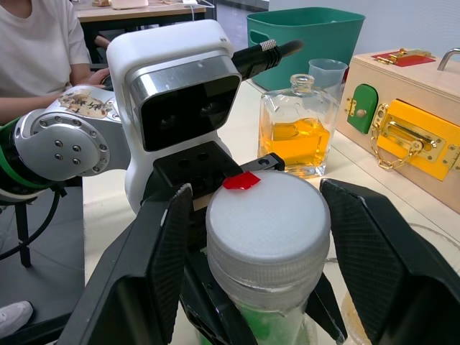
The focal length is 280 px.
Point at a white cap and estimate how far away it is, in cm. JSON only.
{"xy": [267, 229], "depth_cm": 8.6}
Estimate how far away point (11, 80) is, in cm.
87.2
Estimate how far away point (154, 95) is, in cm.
9.5
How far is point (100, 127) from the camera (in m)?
0.194
